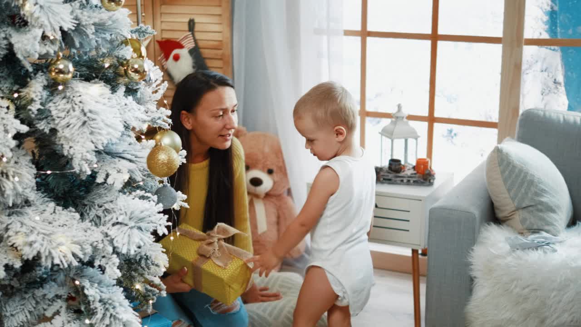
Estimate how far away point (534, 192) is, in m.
2.047
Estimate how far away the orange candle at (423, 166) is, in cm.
251.2
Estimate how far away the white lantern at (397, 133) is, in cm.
251.4
